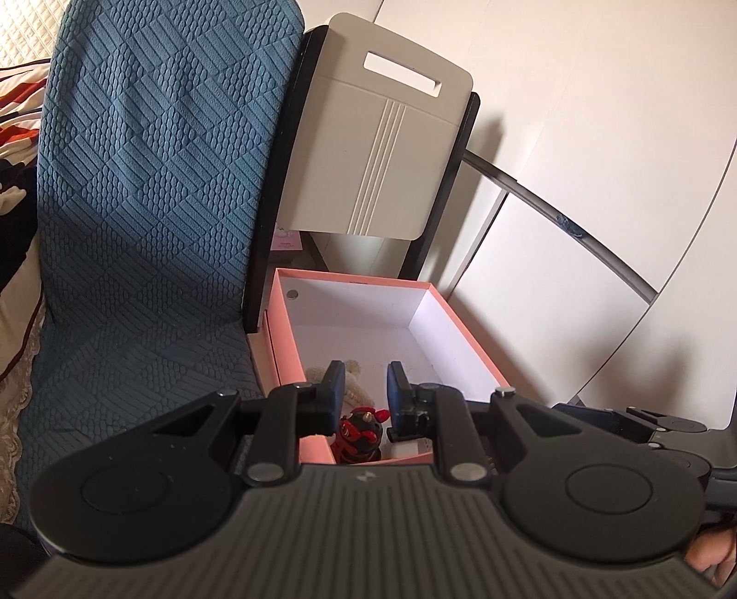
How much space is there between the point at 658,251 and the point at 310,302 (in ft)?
1.99

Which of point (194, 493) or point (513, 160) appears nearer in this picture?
point (194, 493)

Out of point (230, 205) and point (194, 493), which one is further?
point (230, 205)

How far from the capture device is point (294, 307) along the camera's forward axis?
597 mm

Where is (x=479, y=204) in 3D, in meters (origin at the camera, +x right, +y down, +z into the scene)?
(0.240, -0.193, 0.712)

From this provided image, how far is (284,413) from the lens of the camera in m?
0.09

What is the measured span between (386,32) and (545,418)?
54.4cm

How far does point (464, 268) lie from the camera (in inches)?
30.05

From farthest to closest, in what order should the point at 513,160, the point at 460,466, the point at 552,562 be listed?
1. the point at 513,160
2. the point at 460,466
3. the point at 552,562

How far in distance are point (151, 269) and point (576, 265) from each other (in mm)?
715

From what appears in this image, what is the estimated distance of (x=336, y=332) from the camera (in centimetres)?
64.4

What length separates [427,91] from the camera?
515mm

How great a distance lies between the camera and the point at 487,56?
690mm

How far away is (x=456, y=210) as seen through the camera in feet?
2.53

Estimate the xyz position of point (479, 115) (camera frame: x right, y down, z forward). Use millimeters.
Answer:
(269, -433, 734)

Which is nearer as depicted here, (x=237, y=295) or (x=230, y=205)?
(x=230, y=205)

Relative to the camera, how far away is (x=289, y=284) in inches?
22.33

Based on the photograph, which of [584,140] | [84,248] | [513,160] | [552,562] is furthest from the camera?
[513,160]

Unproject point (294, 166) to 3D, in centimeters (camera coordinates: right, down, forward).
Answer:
(-10.9, -18.4, 47.3)

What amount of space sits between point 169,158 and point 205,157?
52 millimetres

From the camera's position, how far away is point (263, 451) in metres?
0.07

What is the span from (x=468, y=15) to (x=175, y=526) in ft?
3.70

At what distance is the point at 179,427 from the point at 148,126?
0.45 meters
